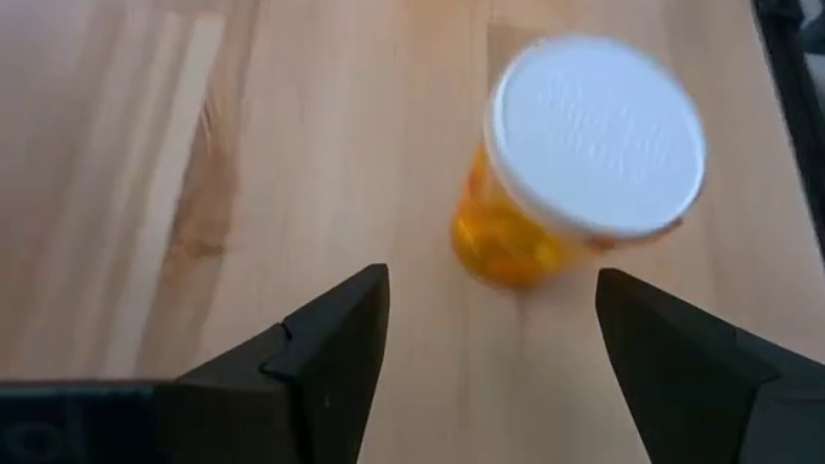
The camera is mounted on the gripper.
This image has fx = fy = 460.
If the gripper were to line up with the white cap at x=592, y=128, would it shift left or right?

right

